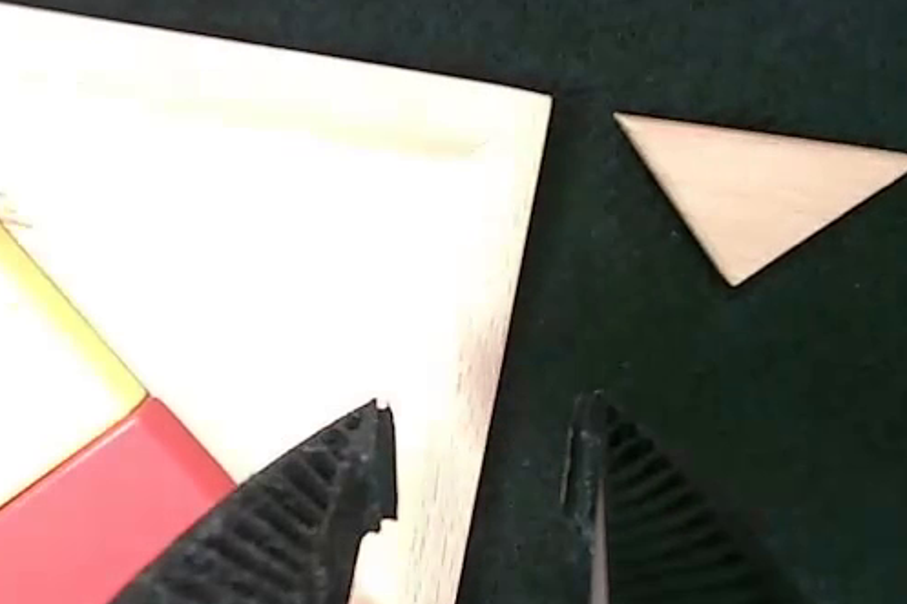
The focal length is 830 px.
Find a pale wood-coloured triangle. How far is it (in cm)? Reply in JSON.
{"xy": [761, 188], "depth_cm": 13.2}
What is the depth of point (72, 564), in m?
0.153
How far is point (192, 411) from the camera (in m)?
0.149
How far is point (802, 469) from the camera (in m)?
0.155
